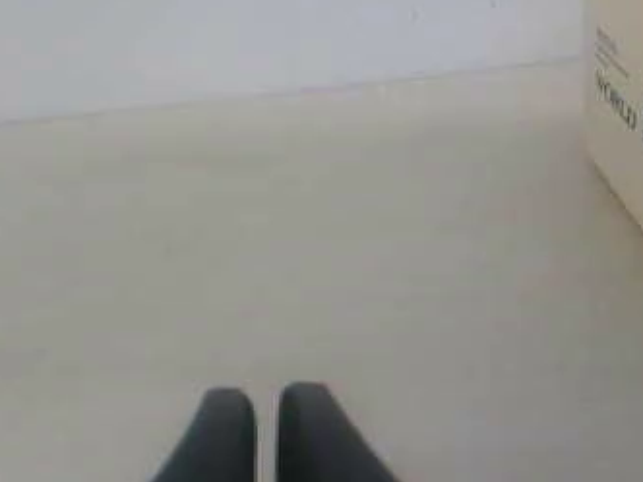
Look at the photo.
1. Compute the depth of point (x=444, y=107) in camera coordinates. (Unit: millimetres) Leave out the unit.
647
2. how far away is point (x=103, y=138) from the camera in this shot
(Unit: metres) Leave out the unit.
0.656
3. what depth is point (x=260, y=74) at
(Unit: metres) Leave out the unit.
0.683
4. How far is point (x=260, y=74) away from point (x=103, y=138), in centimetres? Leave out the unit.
12.1
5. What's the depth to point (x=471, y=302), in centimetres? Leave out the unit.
45.8
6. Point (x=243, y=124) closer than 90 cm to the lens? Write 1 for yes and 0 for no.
1
